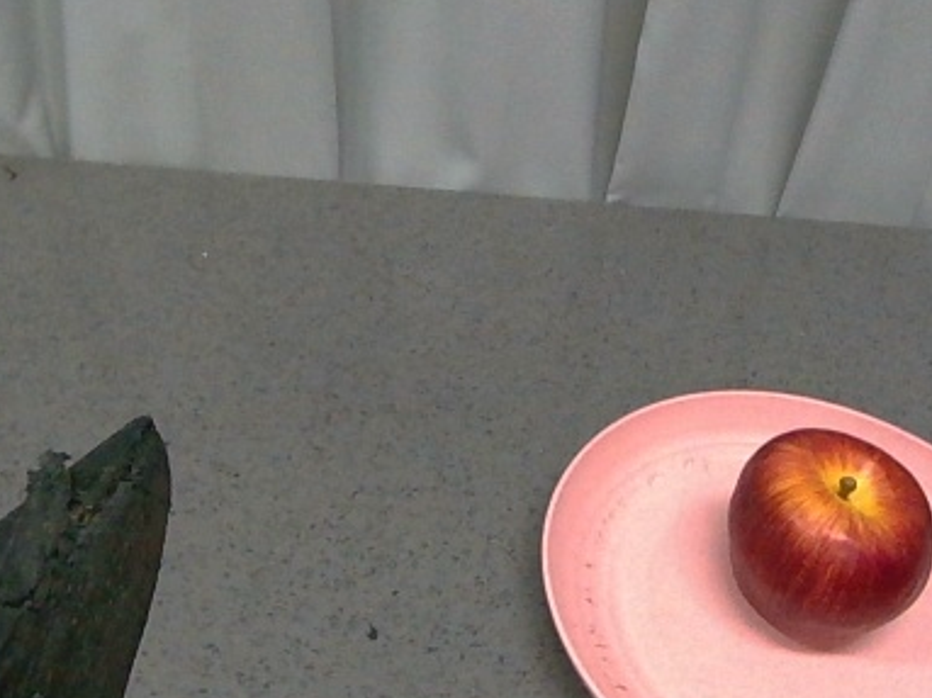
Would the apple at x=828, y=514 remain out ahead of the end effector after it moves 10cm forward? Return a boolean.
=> true
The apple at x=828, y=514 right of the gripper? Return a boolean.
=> true
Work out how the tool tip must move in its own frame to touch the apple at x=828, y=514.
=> right: 12.8cm / down: 20.2cm / forward: 19.9cm
